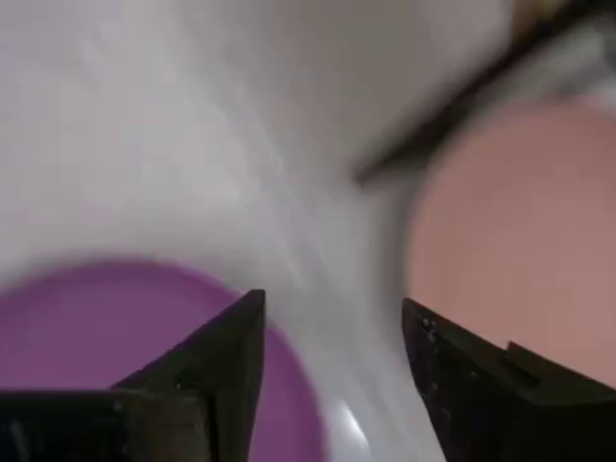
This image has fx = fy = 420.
Looking through the camera, the spot at pixel (580,286) is about 244 millimeters away.
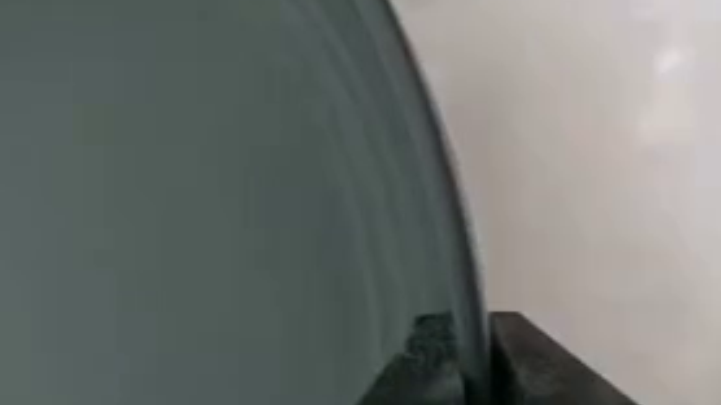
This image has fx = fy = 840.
Looking through the camera, the spot at pixel (711,14) is about 330 millimeters away.
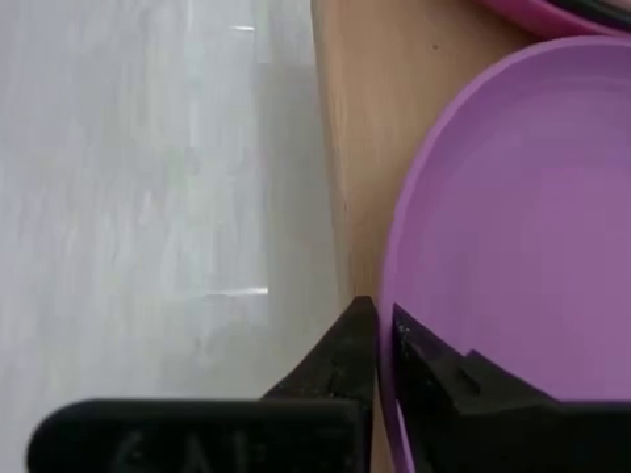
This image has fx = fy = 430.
Looking through the camera, the spot at pixel (196,407) is about 36 millimeters away.
